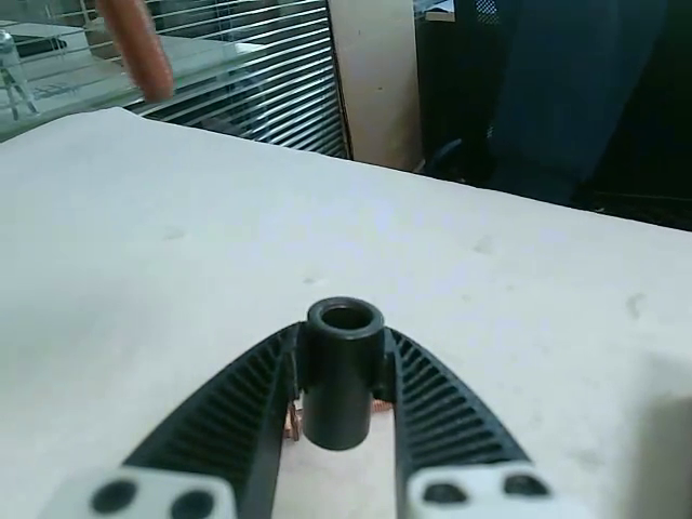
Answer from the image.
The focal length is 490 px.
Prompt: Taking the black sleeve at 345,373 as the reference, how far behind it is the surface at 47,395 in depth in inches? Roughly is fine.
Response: 6

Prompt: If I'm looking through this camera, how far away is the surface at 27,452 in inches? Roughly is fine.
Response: 10

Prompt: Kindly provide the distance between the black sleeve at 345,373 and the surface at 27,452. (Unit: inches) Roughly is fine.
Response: 9

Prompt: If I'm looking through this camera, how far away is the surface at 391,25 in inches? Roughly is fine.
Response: 65

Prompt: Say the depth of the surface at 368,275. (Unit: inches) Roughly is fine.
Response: 15

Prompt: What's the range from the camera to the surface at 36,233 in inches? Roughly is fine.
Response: 17

